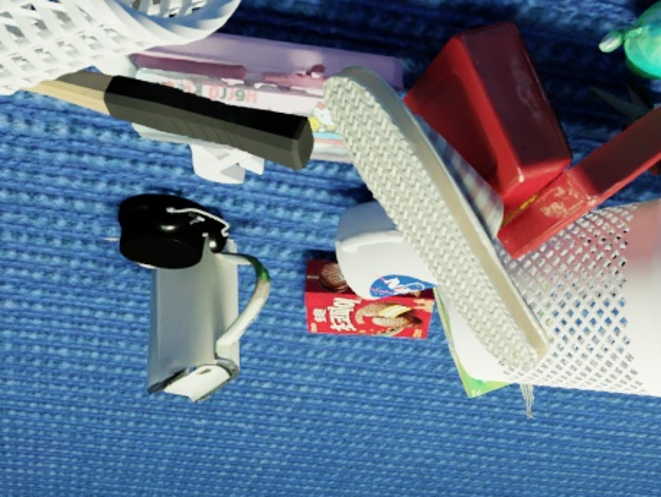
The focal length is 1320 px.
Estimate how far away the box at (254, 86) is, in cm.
102.2
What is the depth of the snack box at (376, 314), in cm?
143.5
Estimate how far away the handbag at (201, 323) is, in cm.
131.8
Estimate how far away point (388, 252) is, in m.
1.185
